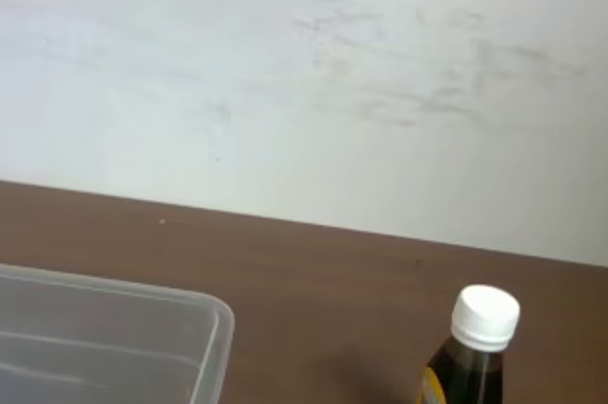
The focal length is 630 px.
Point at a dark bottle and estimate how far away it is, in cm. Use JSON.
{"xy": [458, 403], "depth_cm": 30.9}
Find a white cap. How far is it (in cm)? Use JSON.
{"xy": [489, 308], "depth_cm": 29.4}
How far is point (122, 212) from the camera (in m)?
0.591
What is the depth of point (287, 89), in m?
0.576
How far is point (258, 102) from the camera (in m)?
0.581
